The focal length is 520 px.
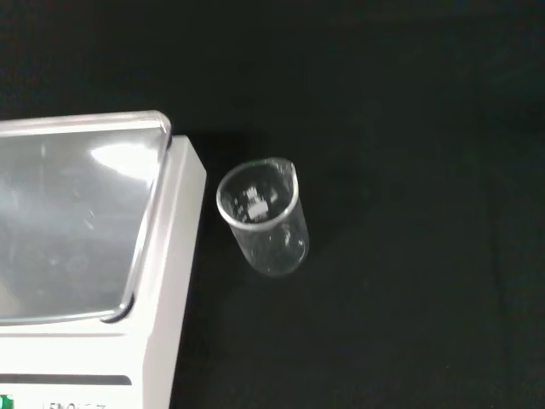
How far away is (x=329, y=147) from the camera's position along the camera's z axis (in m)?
0.431

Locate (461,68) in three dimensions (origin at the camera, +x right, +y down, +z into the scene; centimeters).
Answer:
(16.1, -11.8, 45.3)

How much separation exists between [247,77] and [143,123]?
148 millimetres

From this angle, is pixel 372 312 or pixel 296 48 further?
pixel 296 48

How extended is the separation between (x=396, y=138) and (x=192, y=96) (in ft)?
0.641

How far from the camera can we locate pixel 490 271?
0.352 metres

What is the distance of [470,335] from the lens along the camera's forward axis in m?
0.332

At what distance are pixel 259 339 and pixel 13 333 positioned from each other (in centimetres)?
15.4

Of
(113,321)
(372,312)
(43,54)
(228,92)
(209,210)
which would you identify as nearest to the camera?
(113,321)

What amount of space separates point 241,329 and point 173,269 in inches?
2.47

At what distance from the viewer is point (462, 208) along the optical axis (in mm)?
381

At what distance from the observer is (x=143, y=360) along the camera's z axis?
0.995 ft

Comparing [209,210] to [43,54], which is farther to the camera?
[43,54]

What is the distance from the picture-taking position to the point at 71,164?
373 mm

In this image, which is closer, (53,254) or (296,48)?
(53,254)

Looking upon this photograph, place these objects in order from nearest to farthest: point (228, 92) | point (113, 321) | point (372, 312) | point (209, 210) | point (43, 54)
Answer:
point (113, 321) → point (372, 312) → point (209, 210) → point (228, 92) → point (43, 54)

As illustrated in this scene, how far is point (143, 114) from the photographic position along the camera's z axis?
380 millimetres

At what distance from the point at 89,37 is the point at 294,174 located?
1.180ft

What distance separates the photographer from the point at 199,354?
35.6 centimetres

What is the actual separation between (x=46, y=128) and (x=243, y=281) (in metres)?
0.188

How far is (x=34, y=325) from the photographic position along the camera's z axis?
321 mm

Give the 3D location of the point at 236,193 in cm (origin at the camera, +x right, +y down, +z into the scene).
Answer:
(-2.6, -0.8, 35.2)

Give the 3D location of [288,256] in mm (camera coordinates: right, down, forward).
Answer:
(9, 35, 361)
